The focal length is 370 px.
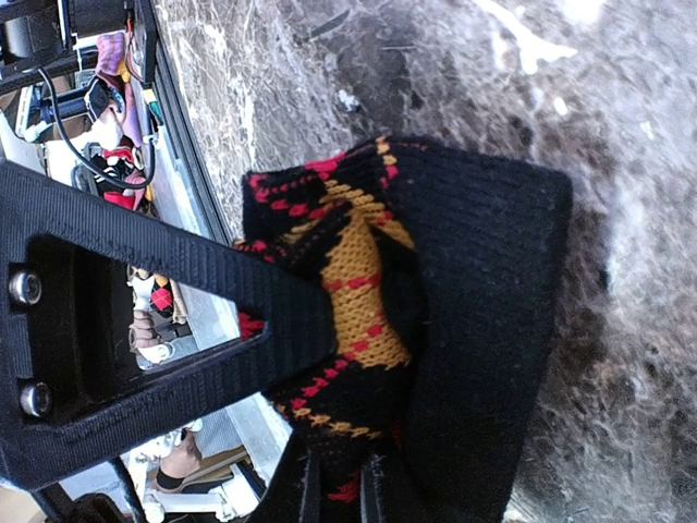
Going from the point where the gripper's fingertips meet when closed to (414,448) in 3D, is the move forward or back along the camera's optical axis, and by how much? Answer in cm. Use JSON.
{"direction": "back", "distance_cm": 2.4}

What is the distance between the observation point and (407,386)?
70mm

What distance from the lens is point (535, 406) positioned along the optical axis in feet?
0.208

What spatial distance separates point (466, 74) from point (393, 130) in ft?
0.072

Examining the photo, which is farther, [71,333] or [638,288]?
[71,333]

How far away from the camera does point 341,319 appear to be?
0.223 ft

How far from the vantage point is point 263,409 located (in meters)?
0.289

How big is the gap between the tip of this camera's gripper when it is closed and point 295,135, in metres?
0.092

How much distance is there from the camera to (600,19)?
0.033m

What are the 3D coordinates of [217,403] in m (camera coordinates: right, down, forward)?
(-0.024, 0.028, 0.067)

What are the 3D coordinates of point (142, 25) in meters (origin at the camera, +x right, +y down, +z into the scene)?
(-0.163, -0.195, 0.238)

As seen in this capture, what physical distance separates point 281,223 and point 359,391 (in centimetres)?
3.5

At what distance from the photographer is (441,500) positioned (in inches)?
2.58

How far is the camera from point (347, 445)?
68mm

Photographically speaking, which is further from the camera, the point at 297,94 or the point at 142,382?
the point at 297,94

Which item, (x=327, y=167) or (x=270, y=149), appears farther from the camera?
(x=270, y=149)

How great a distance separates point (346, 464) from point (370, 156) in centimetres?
6.0

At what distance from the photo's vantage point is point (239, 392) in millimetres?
68

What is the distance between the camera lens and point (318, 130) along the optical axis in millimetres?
97

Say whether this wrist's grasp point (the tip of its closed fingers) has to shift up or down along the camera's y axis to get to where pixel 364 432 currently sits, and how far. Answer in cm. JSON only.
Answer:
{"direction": "up", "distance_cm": 1.8}

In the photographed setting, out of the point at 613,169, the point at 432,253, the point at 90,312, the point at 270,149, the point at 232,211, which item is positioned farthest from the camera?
the point at 232,211

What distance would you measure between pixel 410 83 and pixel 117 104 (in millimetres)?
550

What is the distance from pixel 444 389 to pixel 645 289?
0.127 ft

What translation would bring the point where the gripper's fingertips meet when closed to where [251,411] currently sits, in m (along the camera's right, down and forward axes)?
(-0.090, 0.102, 0.261)

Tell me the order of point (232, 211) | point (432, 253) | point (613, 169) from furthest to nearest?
point (232, 211)
point (432, 253)
point (613, 169)

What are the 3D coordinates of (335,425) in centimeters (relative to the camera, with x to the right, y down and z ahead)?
(0.0, 3.2, 6.7)
